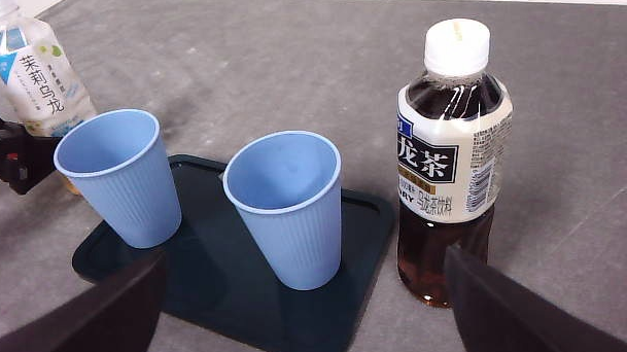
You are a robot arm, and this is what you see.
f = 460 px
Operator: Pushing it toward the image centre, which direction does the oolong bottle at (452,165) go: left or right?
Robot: left
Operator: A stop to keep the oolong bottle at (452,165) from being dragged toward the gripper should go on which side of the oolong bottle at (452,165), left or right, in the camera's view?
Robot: left
